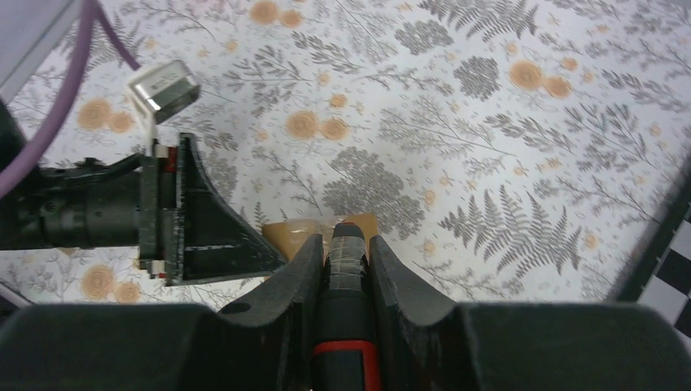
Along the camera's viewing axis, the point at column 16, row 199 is 8.1 in out.
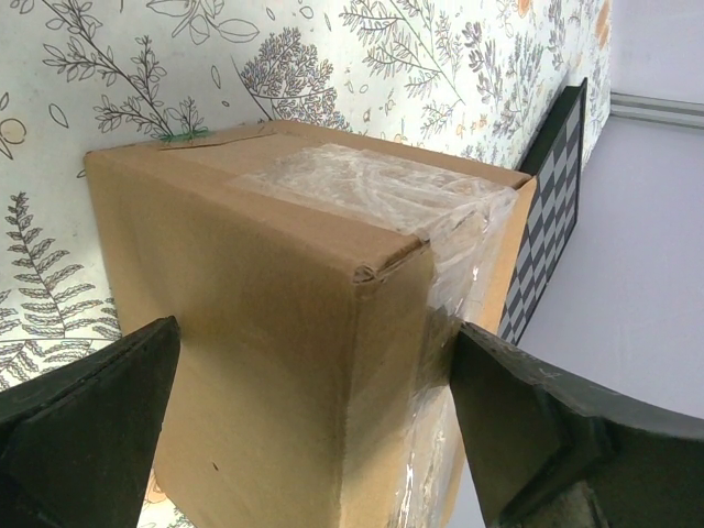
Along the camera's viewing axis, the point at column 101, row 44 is 5.7 in out.
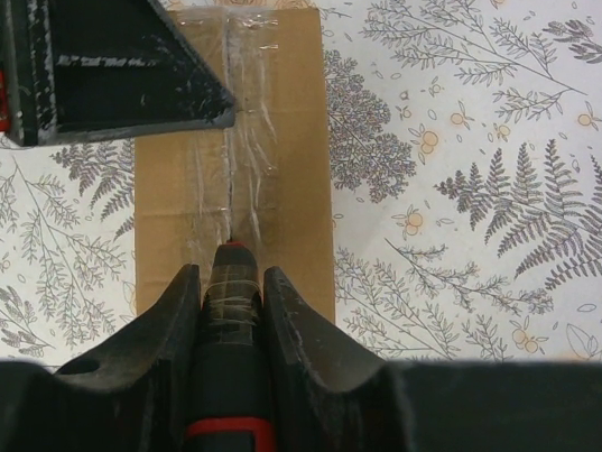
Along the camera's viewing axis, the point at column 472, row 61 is 14.6 in out.
